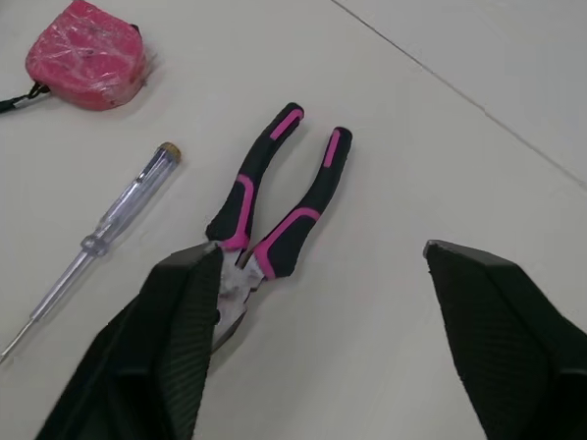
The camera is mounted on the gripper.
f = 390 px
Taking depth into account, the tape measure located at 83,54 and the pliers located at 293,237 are 16cm apart.
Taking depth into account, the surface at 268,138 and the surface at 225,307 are 9cm apart.
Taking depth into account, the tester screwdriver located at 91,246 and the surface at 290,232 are 10cm apart.
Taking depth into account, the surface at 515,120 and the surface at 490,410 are 24cm apart.
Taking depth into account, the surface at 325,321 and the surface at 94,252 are 12cm apart.
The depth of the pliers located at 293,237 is 20cm.
